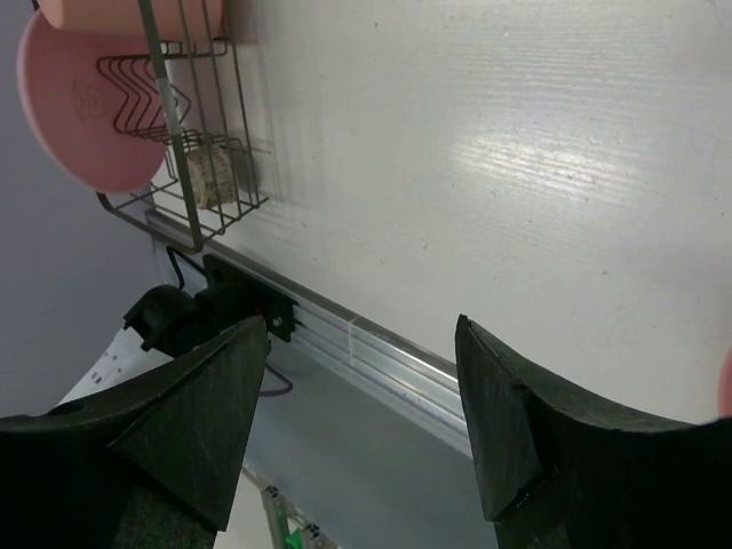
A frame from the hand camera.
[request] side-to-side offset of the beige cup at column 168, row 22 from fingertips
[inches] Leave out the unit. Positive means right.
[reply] -7.1
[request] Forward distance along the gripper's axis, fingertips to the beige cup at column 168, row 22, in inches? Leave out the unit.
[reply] 13.5
